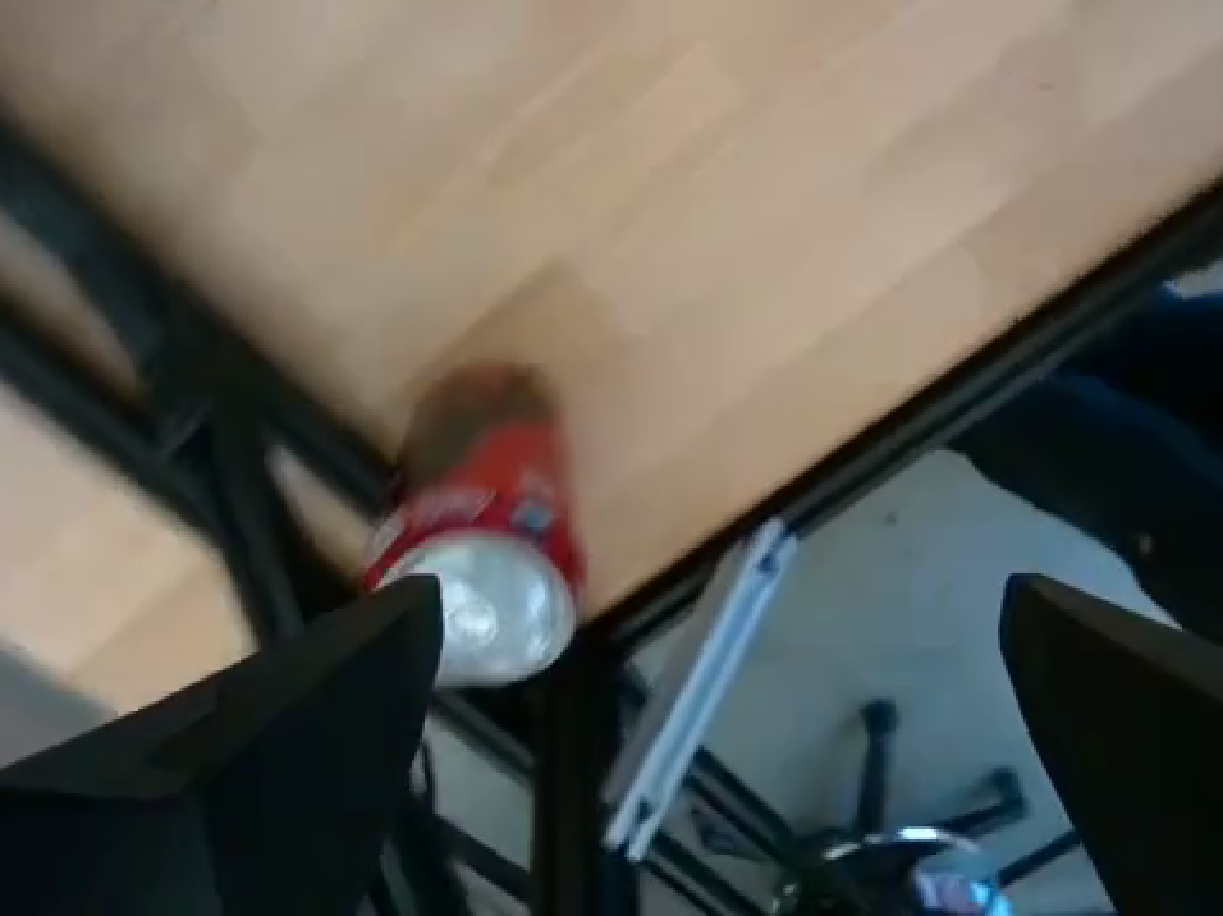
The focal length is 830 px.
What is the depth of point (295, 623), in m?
0.239
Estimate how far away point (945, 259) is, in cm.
33.4
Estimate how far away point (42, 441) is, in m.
0.326
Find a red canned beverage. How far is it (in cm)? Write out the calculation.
Location: (479, 530)
Opposite edges: (379, 524), (574, 524)
Span in the image = 574 - 379 = 195 px
Real span: about 5.8 cm
Depth = focal length * real span / span in the image = 830 * 5.8 / 195 = 24.7 cm
